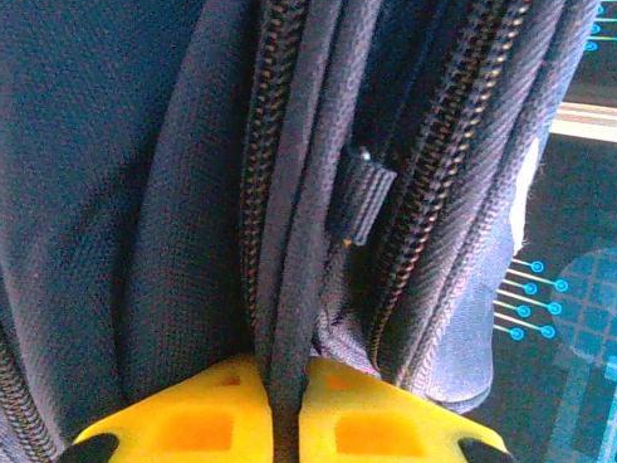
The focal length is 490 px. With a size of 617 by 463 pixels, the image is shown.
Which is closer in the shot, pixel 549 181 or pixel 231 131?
pixel 231 131

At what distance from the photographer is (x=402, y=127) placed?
0.081 meters

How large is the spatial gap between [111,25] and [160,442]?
72mm

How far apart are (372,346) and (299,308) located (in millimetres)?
25

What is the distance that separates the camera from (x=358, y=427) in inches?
2.82

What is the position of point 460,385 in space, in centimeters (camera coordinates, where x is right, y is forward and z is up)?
(3.9, 12.9, -3.9)

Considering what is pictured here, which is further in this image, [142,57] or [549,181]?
[549,181]

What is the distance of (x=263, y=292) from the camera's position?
81mm

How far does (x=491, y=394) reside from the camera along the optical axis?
768 millimetres

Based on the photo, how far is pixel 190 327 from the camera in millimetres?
93

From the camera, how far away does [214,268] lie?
0.300 ft

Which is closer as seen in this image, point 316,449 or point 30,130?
point 316,449

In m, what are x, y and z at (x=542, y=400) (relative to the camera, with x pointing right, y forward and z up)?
(0.339, 0.742, -0.245)

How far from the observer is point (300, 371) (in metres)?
0.076

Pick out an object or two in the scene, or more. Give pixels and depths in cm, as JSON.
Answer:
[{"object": "backpack", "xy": [67, 154], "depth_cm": 9.0}]

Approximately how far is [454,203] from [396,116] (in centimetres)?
1.7

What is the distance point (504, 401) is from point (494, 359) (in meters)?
0.062

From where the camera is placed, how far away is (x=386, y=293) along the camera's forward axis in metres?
0.089
